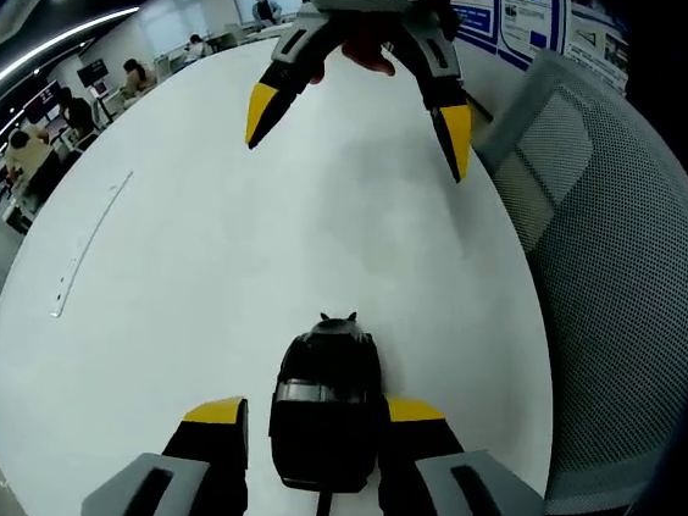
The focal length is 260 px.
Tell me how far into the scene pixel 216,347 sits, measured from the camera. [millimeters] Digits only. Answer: 183
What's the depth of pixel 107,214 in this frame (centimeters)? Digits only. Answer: 31.3
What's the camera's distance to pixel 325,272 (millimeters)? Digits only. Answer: 214
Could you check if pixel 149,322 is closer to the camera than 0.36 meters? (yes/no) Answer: yes
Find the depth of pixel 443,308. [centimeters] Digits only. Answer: 19.0
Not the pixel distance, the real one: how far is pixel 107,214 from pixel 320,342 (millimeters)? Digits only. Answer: 473
